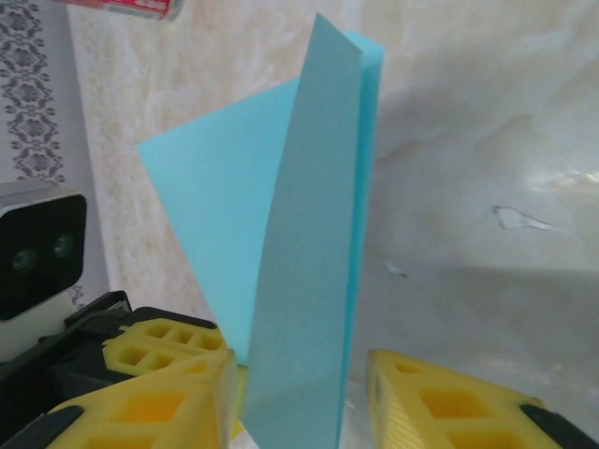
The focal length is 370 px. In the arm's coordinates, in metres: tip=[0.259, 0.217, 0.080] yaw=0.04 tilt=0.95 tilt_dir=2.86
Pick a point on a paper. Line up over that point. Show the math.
Paper: at (275, 295)
Spot straight below the gripper: (450, 302)
Offset right in the picture ≈ -0.007 m
Offset up in the picture ≈ 0.018 m
Picture right, in the arm's axes = (cos(yaw), sin(yaw)) = (cos(0.04), sin(0.04)) = (0.999, 0.040)
Picture up, in the arm's axes = (-sin(yaw), cos(yaw)) = (-0.040, 0.999)
Move = offset right × picture right + offset up × picture up = -0.007 × (0.999, 0.040) + 0.018 × (-0.040, 0.999) = (-0.008, 0.018) m
New position = tip + move = (0.259, 0.217) + (-0.008, 0.018) = (0.251, 0.235) m
Distance to move = √((-0.008)² + 0.018²) = 0.01970 m
Already lined up (within 0.02 m)? 0.01970 < 0.02, so yes
